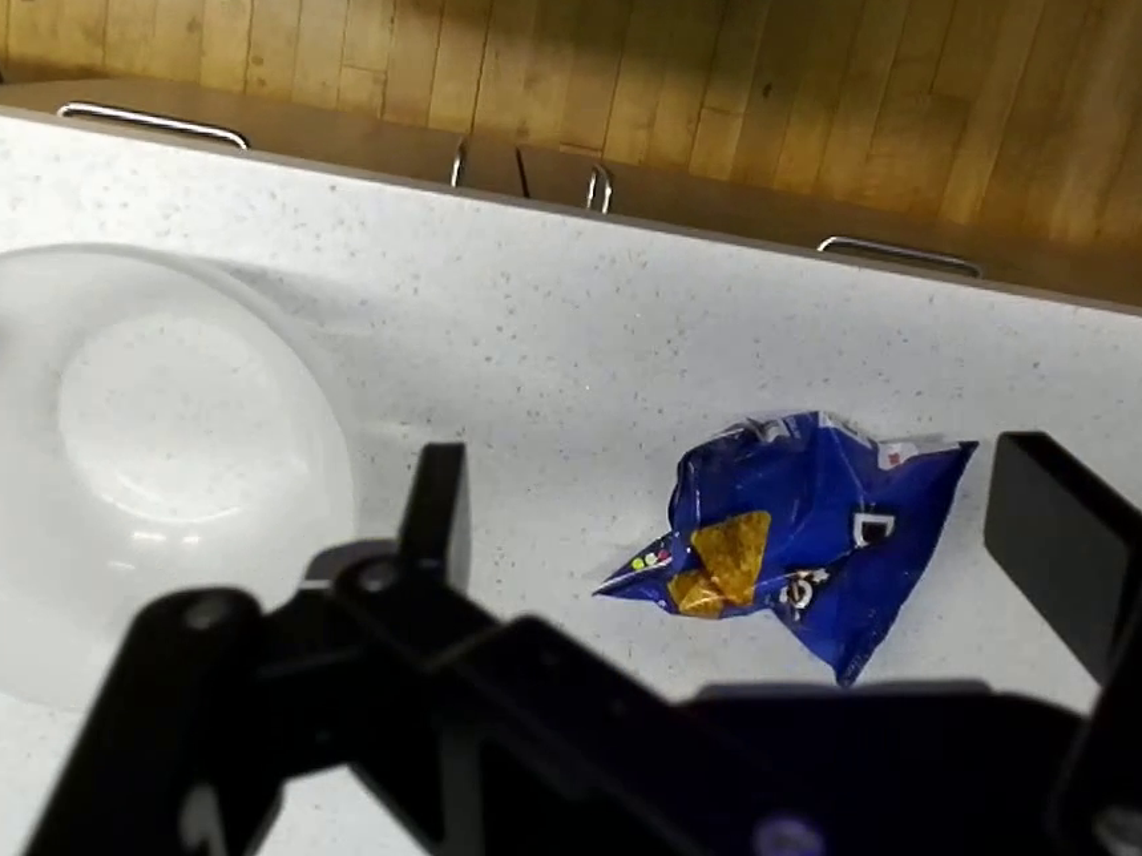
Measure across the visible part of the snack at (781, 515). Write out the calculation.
Physical size: about 12.4 cm
Opposite edges: (679, 477), (923, 569)
Size in the image = sqrt((923 - 679)^2 + (569 - 477)^2) = 261 px
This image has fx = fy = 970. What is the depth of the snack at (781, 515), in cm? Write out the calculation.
Depth = focal length * physical size / size in the image = 970 * 12.4 / 261 = 46.1 cm
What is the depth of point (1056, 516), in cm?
13.7
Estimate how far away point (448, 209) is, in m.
0.438
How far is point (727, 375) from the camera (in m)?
0.467
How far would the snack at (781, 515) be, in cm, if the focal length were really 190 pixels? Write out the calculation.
Depth = focal length * physical size / size in the image = 190 * 12.4 / 261 = 9.0 cm
